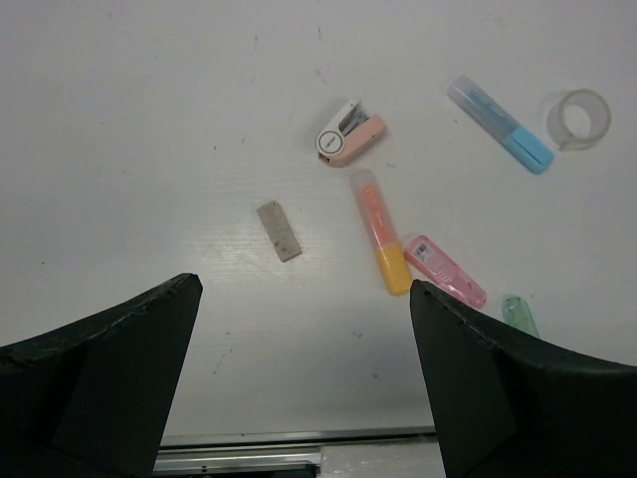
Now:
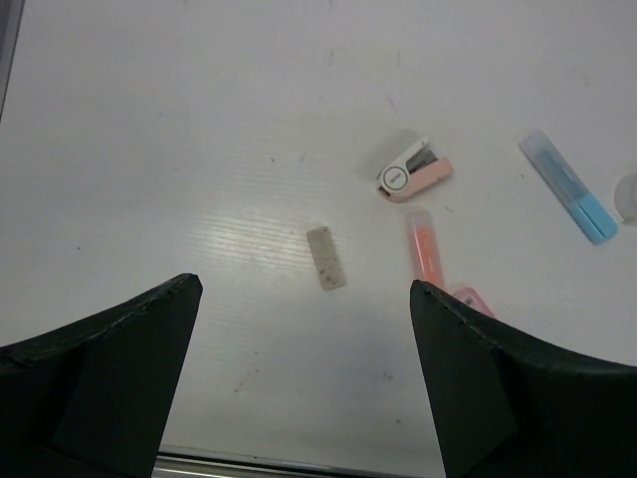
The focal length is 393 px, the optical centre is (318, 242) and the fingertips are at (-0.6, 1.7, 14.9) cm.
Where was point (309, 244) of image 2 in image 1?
[261, 220]
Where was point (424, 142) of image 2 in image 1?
[353, 104]
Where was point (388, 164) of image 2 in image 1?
[322, 130]
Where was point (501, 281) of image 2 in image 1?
[451, 224]
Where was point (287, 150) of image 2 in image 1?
[227, 137]
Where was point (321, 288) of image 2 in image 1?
[279, 259]
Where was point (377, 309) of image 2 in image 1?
[336, 271]
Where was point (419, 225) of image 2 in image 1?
[363, 184]
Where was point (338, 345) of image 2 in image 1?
[304, 311]
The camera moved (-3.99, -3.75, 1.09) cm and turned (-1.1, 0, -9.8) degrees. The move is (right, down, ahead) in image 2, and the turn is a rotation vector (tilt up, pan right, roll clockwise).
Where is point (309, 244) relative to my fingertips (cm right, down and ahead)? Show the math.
Same point in image 1: (261, 220)
Lens distortion: small
Corrected for the turn = (261, 220) rotated by (1.1, 0, 9.8) degrees = (266, 203)
Disparity in x = 266 - 309 = -43 px
Pixels from centre = 266 - 318 = -52 px
Depth = (focal length · move right - pixels from centre · move ahead) / disparity = (393 · (-3.99) - (-52) · 1.09) / (-43) = (-1568.07 - (-56.68)) / (-43) = -1511.39 / (-43) = 35.1 cm
Right of the camera = (x - centre x) · depth / focal length = (309 - 318) · 35.1 / 393 = -0.8 cm
Down from the camera = (y - centre y) · depth / focal length = (244 - 242) · 35.1 / 393 = 0.2 cm
From the fingertips = (right, down, depth) - fingertips = (-0.8, 0.2, 35.1) - (-0.6, 1.7, 14.9) = (-0.2, -1.5, 20.2) cm
Would closing now pinch that exact spot? no
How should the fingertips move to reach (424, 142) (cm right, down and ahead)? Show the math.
Same point in image 1: (353, 104)
Lens distortion: small
Corrected for the turn = (353, 104) rotated by (1.1, 0, 9.8) degrees = (377, 104)
Disparity in x = 377 - 424 = -47 px
Pixels from centre = 377 - 318 = 59 px
Depth = (focal length · move right - pixels from centre · move ahead) / disparity = (393 · (-3.99) - 59 · 1.09) / (-47) = (-1568.07 - 64.31) / (-47) = -1632.38 / (-47) = 34.7 cm
Right of the camera = (x - centre x) · depth / focal length = (424 - 318) · 34.7 / 393 = 9.4 cm
Down from the camera = (y - centre y) · depth / focal length = (142 - 242) · 34.7 / 393 = -8.8 cm
From the fingertips = (right, down, depth) - fingertips = (9.4, -8.8, 34.7) - (-0.6, 1.7, 14.9) = (10.0, -10.5, 19.8) cm
Would closing now pinch that exact spot? no
